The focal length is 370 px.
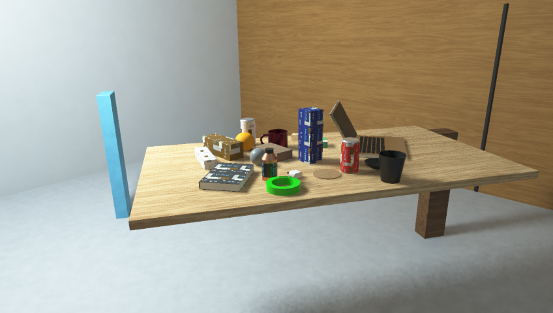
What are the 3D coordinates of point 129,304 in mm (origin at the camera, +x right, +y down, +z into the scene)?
(-772, 776, 1961)

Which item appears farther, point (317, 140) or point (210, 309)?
point (210, 309)

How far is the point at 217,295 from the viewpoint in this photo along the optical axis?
202.1 cm

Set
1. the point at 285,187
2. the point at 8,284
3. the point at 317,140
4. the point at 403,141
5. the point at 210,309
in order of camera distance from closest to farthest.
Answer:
the point at 285,187 → the point at 317,140 → the point at 403,141 → the point at 210,309 → the point at 8,284

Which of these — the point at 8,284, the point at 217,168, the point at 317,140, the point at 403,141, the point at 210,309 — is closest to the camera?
the point at 217,168

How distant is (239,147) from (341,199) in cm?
52.3

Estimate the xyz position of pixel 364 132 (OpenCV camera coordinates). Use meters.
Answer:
(0.453, -0.122, 1.917)

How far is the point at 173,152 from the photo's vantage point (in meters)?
1.63

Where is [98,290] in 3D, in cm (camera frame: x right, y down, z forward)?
(-98.9, 74.3, 207.1)

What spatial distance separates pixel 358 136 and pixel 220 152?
0.68m

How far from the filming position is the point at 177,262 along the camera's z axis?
2.32 metres

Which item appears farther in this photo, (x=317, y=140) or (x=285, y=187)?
(x=317, y=140)

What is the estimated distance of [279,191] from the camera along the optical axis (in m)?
1.17

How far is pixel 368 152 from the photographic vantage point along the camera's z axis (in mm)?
1555

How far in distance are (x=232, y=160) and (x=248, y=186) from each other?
28.3cm

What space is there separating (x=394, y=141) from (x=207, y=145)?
0.84 metres

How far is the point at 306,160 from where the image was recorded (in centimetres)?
146.2

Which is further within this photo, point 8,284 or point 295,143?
point 8,284

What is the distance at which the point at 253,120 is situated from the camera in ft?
5.51

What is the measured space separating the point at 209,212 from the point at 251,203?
0.418ft

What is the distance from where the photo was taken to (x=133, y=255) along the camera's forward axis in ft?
7.88

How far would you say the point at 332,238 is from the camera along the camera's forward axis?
101.11 inches

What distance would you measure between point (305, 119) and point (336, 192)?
347 mm
